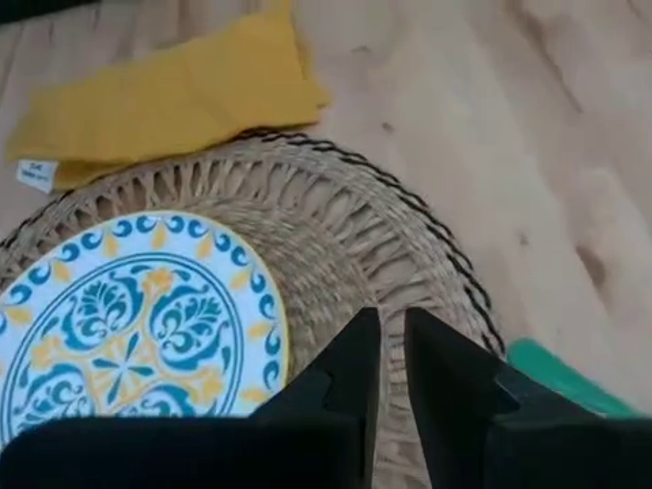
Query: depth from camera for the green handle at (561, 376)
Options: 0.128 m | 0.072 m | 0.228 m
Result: 0.228 m
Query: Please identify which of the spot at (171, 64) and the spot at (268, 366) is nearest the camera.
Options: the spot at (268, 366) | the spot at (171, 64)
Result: the spot at (268, 366)
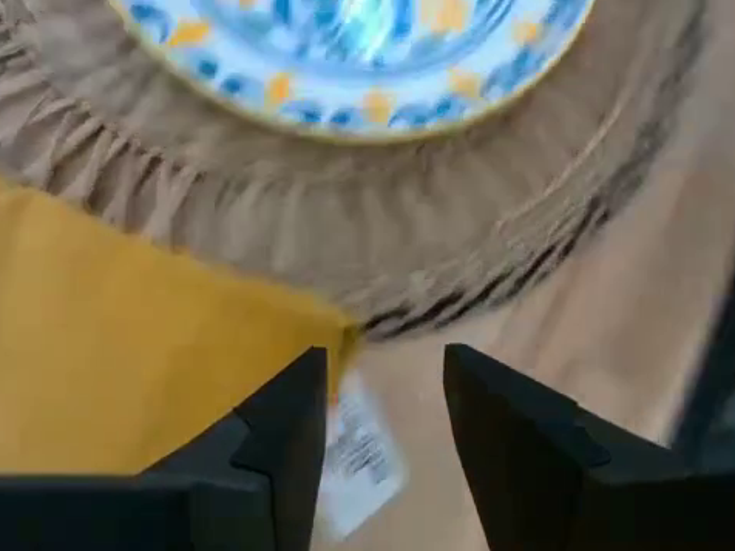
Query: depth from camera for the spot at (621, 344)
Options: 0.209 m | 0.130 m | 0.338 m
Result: 0.209 m
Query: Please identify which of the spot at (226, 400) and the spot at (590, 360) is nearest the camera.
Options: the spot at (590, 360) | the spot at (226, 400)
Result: the spot at (226, 400)
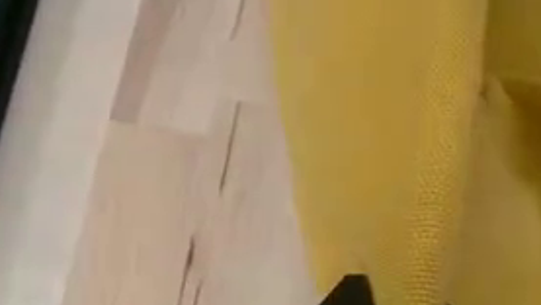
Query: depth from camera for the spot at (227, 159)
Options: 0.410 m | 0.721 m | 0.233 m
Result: 0.233 m
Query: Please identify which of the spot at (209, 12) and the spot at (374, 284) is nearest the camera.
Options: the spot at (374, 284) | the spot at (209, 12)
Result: the spot at (374, 284)
